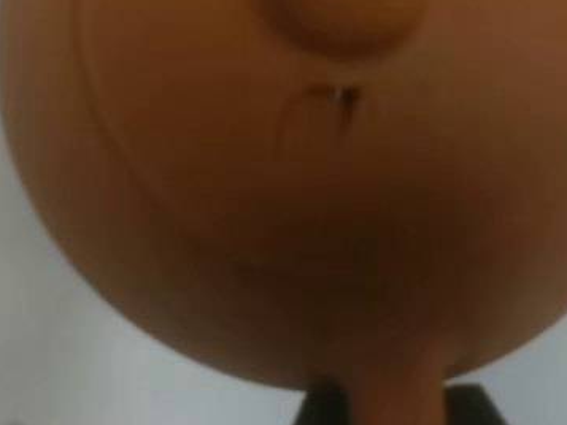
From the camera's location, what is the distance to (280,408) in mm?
395

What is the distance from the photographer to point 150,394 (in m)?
0.330

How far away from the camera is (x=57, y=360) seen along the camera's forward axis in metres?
0.294

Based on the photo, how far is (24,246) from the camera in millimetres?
276

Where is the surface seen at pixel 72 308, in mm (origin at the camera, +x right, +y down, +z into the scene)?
(-63, 29, 294)

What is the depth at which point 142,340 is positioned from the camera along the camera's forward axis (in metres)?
0.322

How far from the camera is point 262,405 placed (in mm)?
384

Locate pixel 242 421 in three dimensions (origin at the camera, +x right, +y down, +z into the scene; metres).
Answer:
(-0.016, 0.081, 0.375)

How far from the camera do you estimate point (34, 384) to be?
0.288 m

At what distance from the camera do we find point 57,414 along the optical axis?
0.298m

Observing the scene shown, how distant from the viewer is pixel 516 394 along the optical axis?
1.429ft
